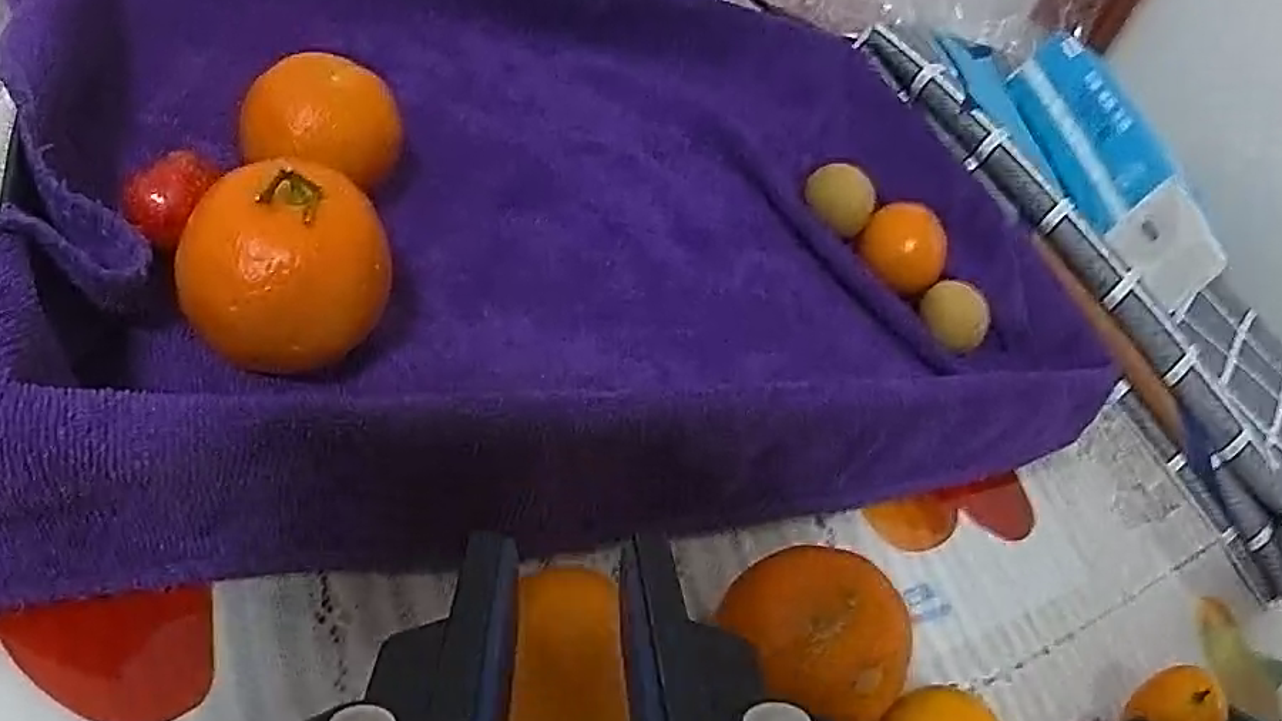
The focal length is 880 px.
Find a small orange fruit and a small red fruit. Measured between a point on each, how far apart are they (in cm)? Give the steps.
Small orange fruit: pixel (287, 262), depth ≈ 15.2 cm
Small red fruit: pixel (160, 198), depth ≈ 16.7 cm
Offset across the image ≈ 3.8 cm
Depth offset = 16.7 - 15.2 = 1.5 cm
Straight-line distance = sqrt(offset across the image^2 + depth offset^2) = sqrt(3.8^2 + 1.5^2) = 4.1 cm
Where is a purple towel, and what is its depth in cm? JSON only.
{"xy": [627, 332], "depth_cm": 22.5}
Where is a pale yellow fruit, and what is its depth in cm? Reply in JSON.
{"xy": [841, 191], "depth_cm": 29.5}
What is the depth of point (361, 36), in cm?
27.3
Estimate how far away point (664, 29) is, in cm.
33.6
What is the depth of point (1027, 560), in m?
0.238
